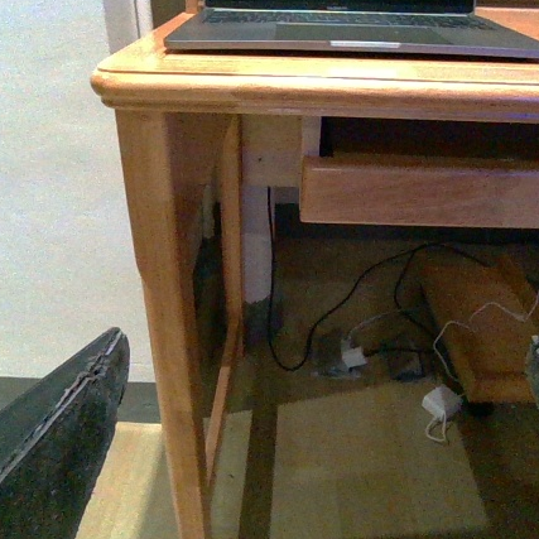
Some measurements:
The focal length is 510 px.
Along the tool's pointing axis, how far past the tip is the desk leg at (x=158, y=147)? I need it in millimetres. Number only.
276

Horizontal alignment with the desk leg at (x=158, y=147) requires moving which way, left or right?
left

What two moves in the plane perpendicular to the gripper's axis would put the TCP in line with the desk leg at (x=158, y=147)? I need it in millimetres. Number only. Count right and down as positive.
-99, 52

